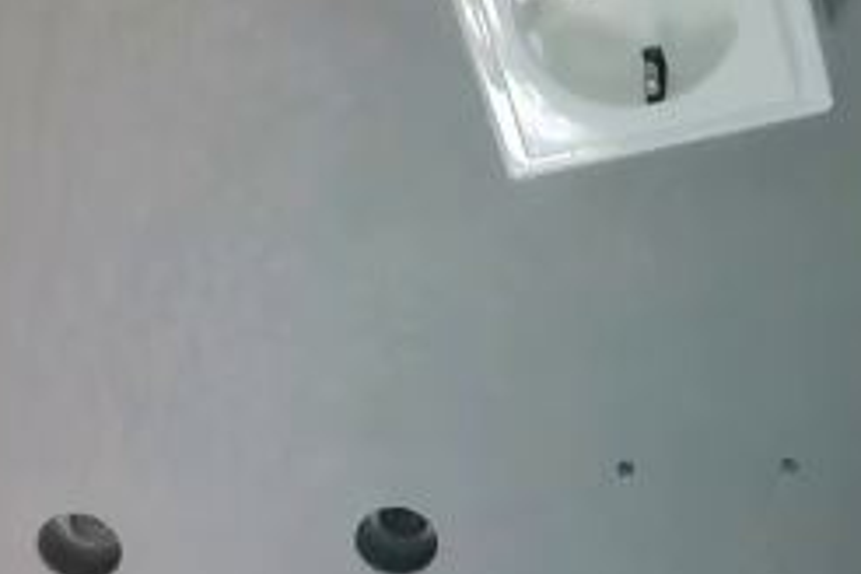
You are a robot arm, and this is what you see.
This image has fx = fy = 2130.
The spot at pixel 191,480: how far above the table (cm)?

About 0.0 cm

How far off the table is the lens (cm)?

About 40.4 cm

